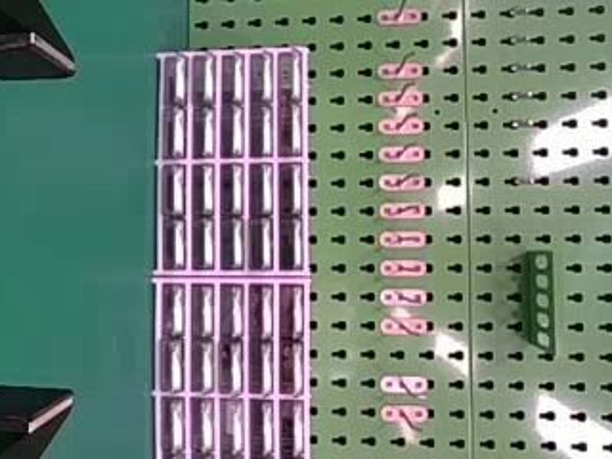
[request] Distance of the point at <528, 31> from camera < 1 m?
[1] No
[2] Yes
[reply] 2
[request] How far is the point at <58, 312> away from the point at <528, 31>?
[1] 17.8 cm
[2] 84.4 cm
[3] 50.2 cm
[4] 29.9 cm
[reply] 2
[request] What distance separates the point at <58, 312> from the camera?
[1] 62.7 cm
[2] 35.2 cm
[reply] 2
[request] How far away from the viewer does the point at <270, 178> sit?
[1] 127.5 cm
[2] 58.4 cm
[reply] 2
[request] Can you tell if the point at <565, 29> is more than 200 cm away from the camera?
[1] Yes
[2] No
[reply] 2
